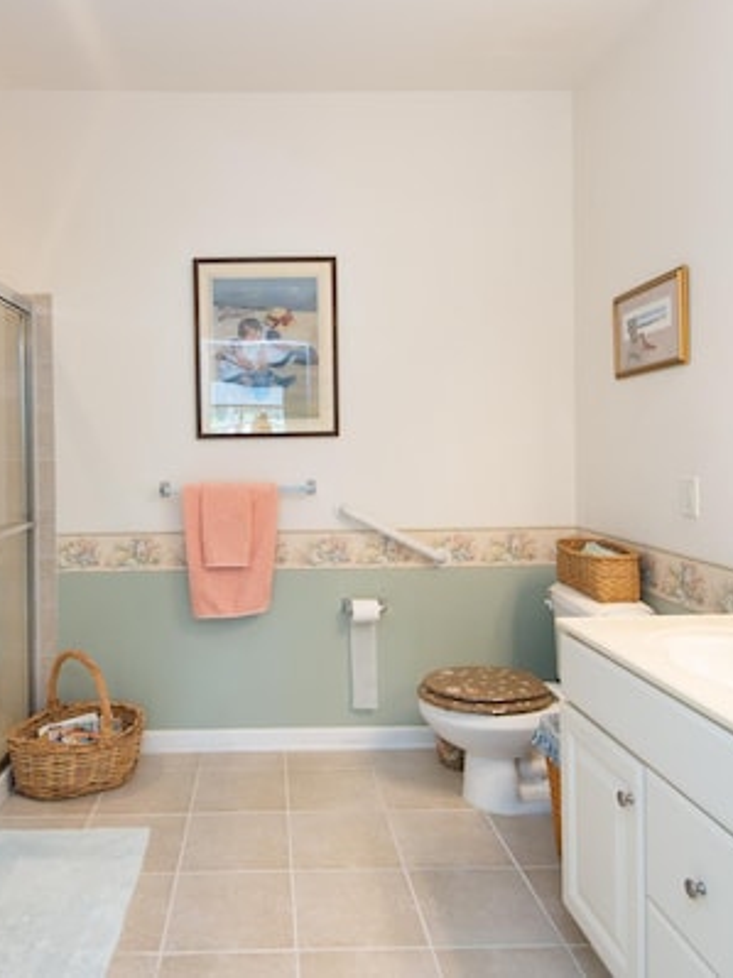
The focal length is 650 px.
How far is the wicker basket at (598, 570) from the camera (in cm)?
209.0
